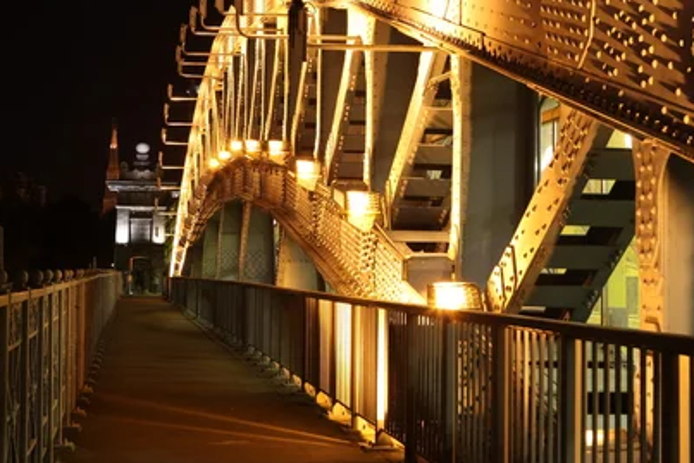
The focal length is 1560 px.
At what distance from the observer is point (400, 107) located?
23.8 meters

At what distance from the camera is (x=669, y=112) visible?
1038 cm

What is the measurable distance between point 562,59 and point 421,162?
359 inches

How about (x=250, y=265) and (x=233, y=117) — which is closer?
(x=233, y=117)

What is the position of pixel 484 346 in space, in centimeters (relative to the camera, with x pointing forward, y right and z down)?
(955, 85, 71)

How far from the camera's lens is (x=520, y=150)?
65.9 feet

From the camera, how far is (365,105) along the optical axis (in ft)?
83.1

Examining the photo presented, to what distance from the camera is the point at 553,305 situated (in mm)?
16175

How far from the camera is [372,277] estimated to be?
22.5m

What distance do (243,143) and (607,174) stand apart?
22812 mm

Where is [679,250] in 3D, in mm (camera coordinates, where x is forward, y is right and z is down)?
(10735, 2304, 132)

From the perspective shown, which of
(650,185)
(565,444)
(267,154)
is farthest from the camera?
(267,154)

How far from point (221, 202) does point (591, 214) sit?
3355 cm

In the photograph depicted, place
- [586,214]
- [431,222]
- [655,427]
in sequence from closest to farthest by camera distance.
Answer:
[655,427] < [586,214] < [431,222]

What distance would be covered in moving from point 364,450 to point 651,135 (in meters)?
3.99

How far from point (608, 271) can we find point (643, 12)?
5.37 m

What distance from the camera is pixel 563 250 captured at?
15174mm

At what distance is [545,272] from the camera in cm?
1644

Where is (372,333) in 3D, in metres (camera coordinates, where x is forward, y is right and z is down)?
(13.71, 0.23, 0.89)

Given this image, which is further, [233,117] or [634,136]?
[233,117]

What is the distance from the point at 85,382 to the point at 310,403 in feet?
12.7

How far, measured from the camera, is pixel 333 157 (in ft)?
85.2

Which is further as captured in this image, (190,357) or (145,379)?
(190,357)
